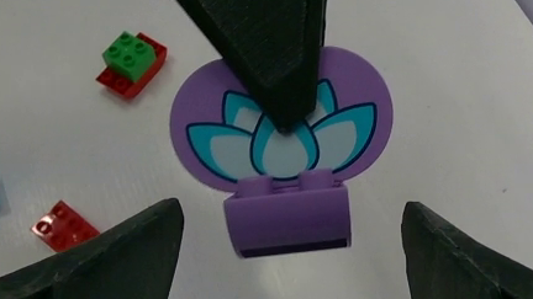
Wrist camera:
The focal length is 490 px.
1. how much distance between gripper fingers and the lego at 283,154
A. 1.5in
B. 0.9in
B
